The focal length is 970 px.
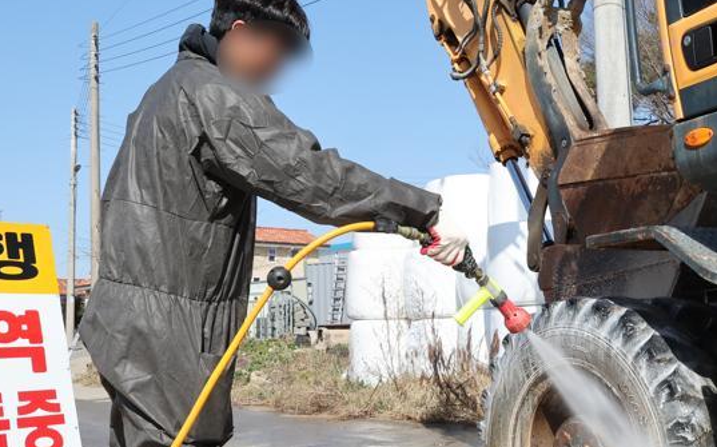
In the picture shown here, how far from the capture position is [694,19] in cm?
317

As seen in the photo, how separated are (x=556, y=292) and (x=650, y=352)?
3.89ft

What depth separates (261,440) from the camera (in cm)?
1005

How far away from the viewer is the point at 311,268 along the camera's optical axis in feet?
99.1

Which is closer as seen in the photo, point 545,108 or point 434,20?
point 545,108

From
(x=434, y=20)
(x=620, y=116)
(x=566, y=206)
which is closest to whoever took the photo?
(x=566, y=206)

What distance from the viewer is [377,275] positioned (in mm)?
14848

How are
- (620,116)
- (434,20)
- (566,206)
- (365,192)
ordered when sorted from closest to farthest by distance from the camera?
(365,192) < (566,206) < (434,20) < (620,116)

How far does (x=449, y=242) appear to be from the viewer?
2987 mm

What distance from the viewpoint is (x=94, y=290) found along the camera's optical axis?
3089 millimetres

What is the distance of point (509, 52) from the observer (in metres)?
5.41

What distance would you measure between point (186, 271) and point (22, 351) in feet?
9.93

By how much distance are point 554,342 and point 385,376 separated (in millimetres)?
9427

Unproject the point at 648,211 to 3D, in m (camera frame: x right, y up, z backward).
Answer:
(1.18, 0.05, -3.85)

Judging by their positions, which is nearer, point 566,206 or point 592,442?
point 592,442

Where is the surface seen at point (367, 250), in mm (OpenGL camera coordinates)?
(178, -426, -15659)

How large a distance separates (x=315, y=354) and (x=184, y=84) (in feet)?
50.2

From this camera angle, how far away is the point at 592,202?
4198 millimetres

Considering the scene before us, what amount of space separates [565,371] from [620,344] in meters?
0.37

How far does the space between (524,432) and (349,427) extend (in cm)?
711

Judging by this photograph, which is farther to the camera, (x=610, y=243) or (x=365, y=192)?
(x=610, y=243)

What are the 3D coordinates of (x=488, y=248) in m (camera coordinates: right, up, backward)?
(1.48, -0.29, -11.06)

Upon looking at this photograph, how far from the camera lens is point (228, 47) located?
334 centimetres
